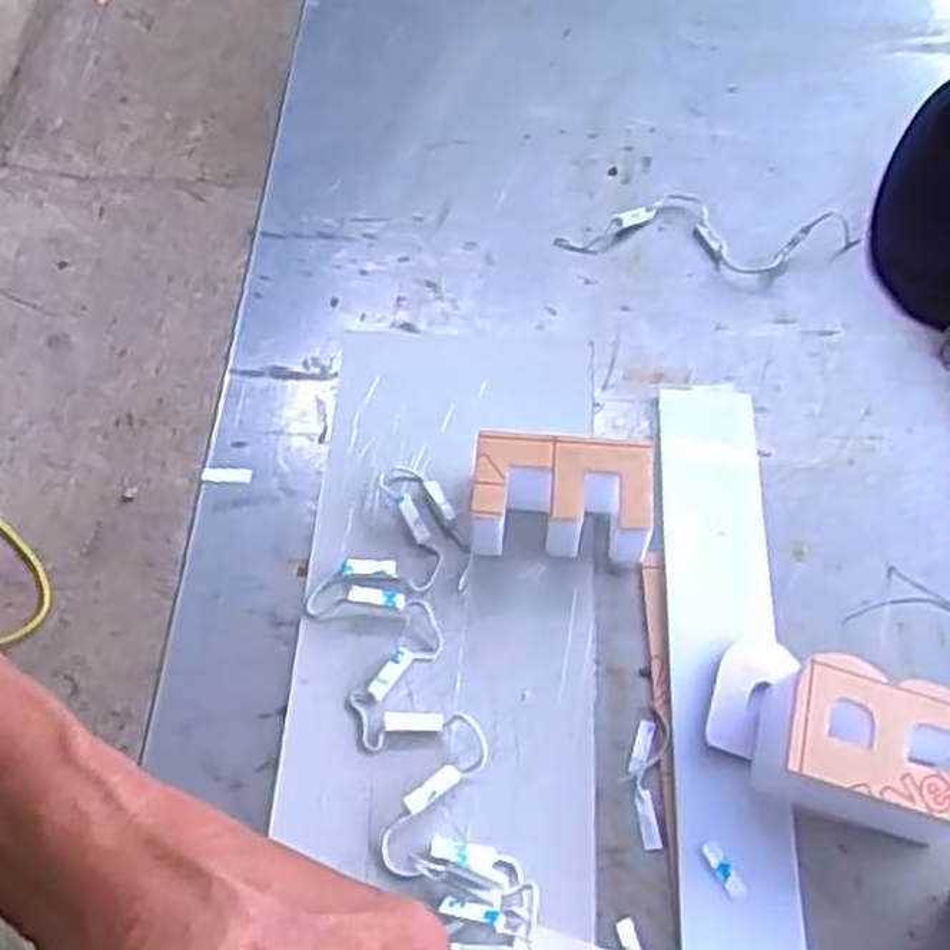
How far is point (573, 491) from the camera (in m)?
0.460
